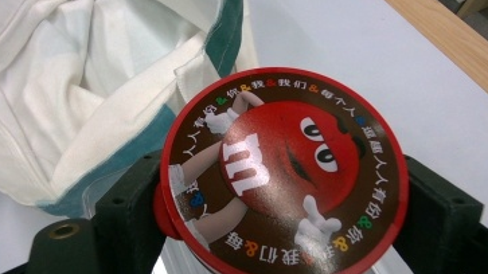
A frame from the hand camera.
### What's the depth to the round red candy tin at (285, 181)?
77 millimetres.

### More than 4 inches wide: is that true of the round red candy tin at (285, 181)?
no

